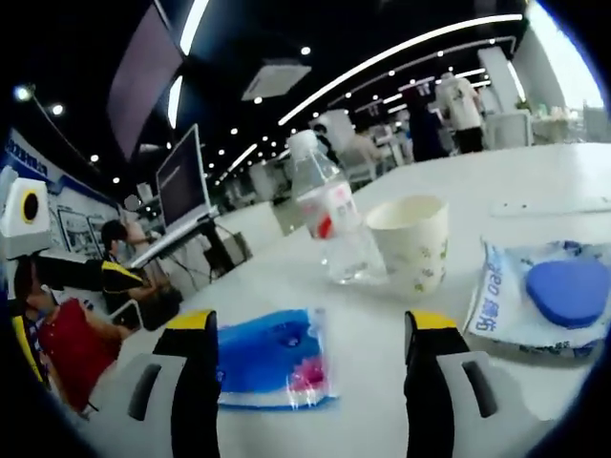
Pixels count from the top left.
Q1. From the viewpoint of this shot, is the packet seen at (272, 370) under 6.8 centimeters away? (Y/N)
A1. N

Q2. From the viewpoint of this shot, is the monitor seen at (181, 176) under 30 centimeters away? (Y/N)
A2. N

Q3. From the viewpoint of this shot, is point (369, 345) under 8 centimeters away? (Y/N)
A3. N

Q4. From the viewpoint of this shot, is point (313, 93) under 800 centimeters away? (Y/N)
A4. Y

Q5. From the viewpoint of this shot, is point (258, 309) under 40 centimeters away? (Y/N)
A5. Y

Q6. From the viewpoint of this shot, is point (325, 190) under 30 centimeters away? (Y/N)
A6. Y

